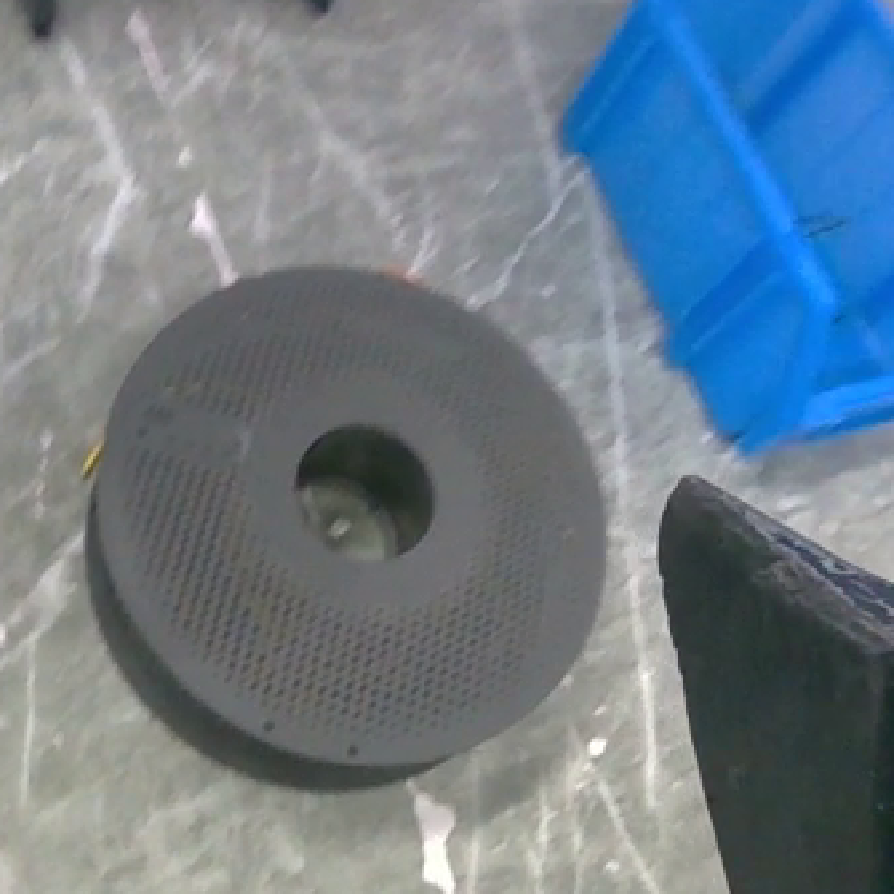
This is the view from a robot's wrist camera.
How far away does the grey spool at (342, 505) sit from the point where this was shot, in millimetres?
About 504 millimetres.
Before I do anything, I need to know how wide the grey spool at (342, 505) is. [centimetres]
About 19.9 centimetres.
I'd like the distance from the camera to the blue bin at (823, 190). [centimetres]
About 64.1 centimetres.
